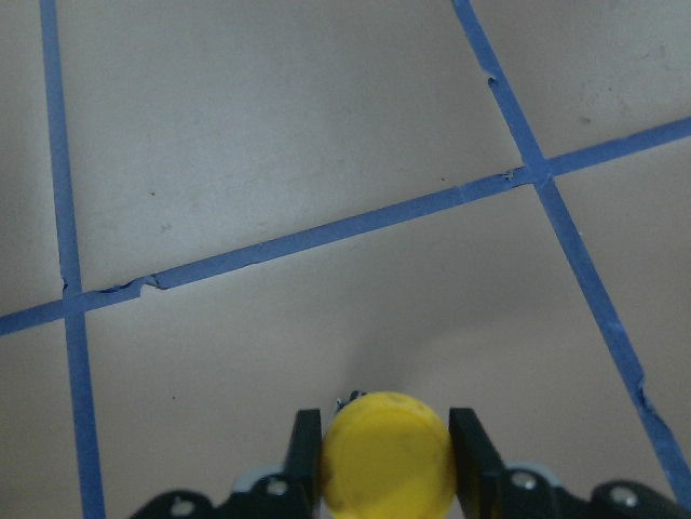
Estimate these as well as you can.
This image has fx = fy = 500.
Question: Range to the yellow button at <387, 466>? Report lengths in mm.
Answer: approximately 138 mm

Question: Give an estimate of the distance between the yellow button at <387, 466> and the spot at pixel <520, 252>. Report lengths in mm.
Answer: approximately 137 mm

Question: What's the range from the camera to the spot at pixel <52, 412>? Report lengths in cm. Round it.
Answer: approximately 24 cm

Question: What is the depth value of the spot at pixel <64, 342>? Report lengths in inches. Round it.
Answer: approximately 10 in

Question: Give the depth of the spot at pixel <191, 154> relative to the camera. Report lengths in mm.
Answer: approximately 275 mm

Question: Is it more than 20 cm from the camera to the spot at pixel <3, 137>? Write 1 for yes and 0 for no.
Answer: 1

